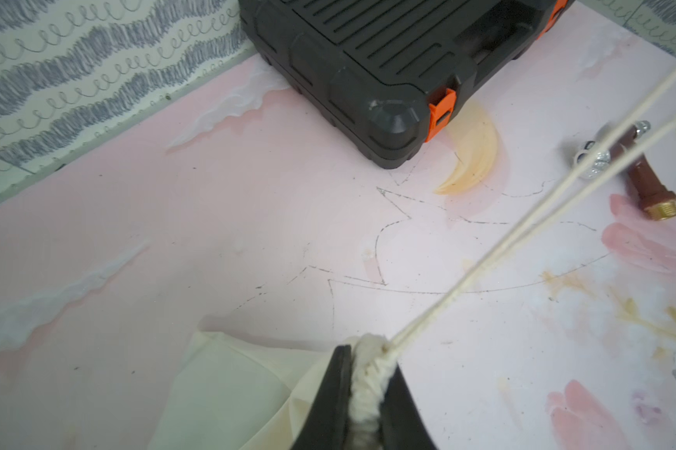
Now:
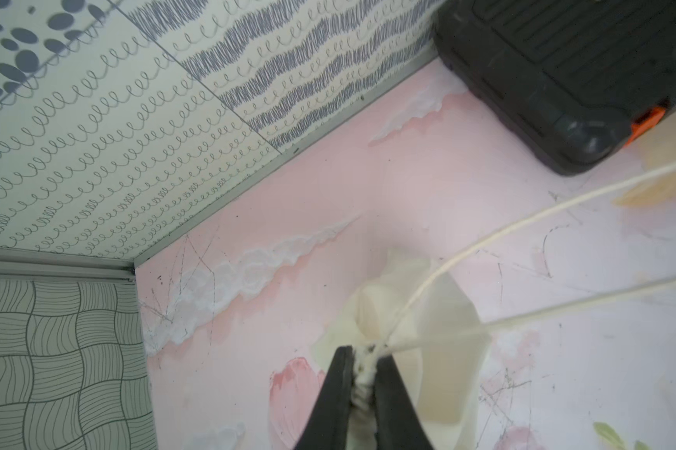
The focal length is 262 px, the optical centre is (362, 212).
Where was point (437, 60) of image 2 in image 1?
[257, 55]
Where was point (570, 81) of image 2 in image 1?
[369, 61]
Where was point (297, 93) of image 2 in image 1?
[27, 75]
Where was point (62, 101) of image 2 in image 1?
out of view
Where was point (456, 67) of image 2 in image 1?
[268, 57]
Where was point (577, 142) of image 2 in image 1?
[384, 124]
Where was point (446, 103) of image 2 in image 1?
[267, 100]
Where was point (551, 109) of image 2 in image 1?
[353, 89]
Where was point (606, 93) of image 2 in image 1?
[402, 73]
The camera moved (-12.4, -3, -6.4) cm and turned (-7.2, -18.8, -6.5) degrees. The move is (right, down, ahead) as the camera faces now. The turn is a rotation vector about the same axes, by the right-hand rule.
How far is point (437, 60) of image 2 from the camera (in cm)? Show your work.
In image 1: (257, 55)
Lens distortion: small, but non-square pixels can throw off triangulation
Depth: about 43.2 cm
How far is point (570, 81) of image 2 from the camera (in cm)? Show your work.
In image 1: (369, 61)
Lens distortion: small, but non-square pixels can throw off triangulation
Depth: about 28.6 cm
